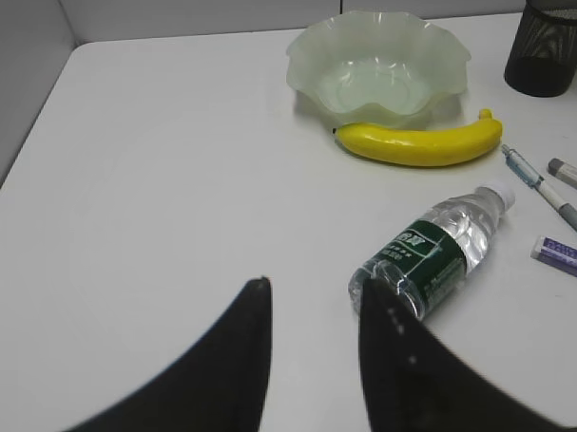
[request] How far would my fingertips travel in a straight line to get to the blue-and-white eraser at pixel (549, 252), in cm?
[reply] 34.4 cm.
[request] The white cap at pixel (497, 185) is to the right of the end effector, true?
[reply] Yes.
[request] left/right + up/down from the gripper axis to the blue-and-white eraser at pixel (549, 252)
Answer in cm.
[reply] 20.2 cm to the right, 11.9 cm down.
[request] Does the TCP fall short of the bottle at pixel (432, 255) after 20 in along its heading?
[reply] No.
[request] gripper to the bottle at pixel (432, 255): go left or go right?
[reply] Right.
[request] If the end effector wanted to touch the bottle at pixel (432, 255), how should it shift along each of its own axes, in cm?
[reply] 9.0 cm to the right, 9.6 cm down, 20.4 cm forward.
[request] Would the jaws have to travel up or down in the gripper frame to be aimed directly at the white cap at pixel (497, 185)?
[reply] Down.
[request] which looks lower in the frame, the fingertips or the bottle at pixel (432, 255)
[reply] The fingertips.
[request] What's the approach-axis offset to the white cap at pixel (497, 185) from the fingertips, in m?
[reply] 0.298 m.
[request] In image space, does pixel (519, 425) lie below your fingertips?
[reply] Yes.
